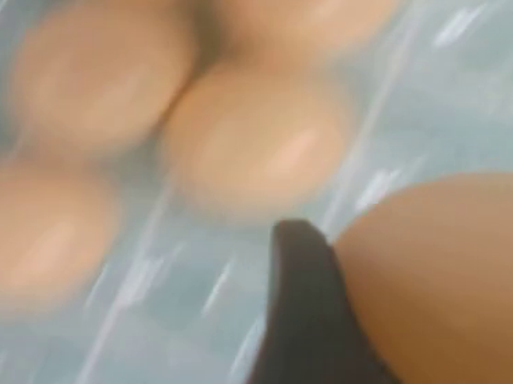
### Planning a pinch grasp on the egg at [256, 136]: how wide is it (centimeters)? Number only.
5

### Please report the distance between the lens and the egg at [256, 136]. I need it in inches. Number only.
9

